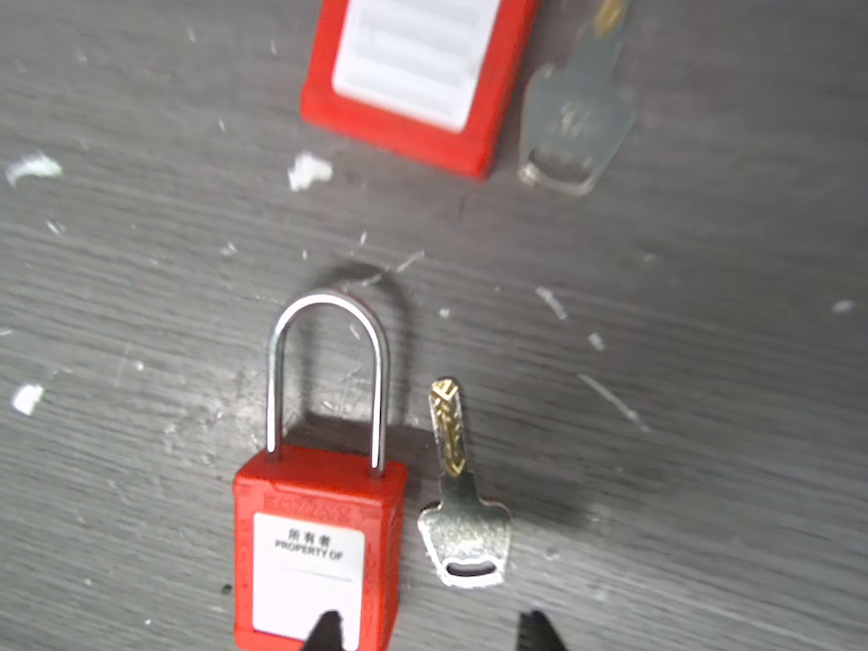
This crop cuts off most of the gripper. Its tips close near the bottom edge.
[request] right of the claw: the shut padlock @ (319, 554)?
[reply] no
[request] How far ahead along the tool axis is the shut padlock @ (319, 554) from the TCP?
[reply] 2.5 centimeters.
